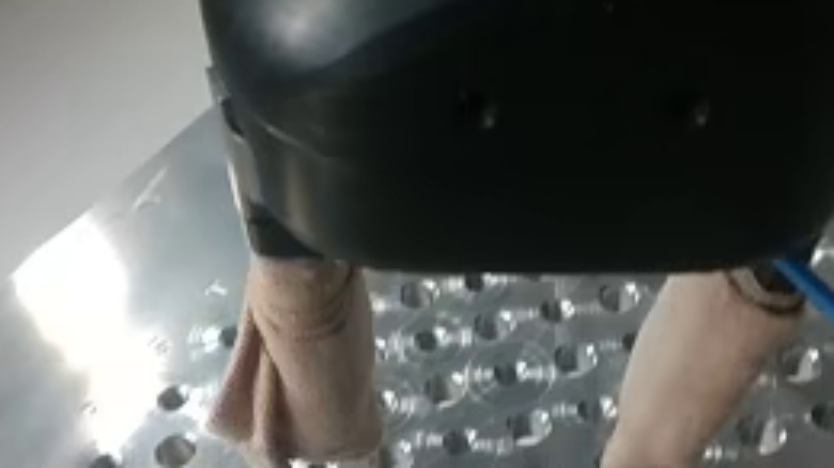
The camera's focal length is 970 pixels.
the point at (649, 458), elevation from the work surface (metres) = 0.031
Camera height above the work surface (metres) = 0.160
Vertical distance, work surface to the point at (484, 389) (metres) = 0.000
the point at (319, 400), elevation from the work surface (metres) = 0.053
